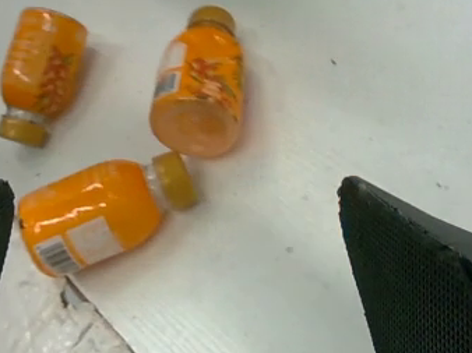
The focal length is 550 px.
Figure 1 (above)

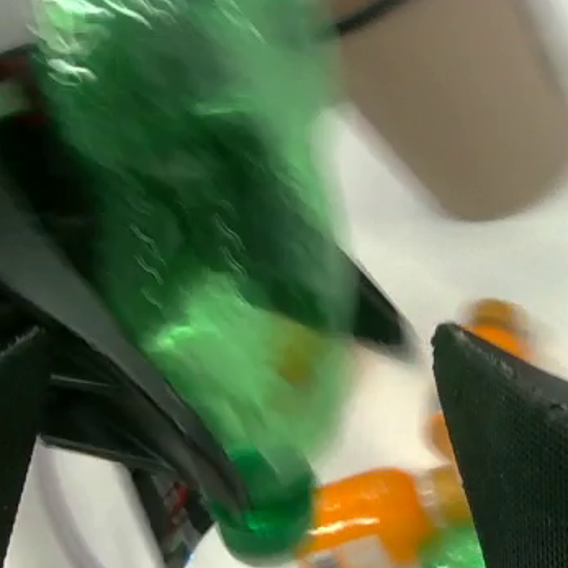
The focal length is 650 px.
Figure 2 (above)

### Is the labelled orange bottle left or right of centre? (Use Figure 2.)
Right

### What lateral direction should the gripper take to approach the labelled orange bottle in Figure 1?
Left

